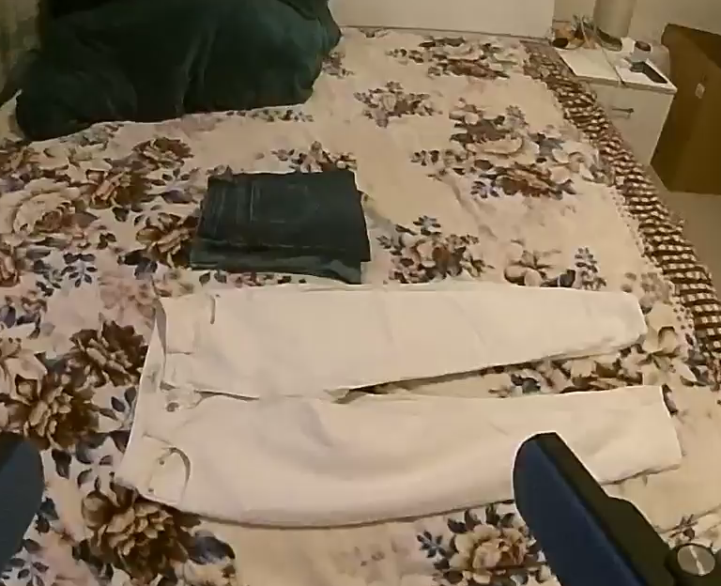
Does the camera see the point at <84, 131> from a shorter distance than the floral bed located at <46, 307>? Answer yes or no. no
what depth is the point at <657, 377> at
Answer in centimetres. 86 centimetres
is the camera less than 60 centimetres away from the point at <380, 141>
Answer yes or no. no
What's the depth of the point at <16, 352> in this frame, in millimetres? 812 millimetres
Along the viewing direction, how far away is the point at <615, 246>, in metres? 1.07 metres
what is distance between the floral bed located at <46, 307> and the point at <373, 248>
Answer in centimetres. 59 centimetres
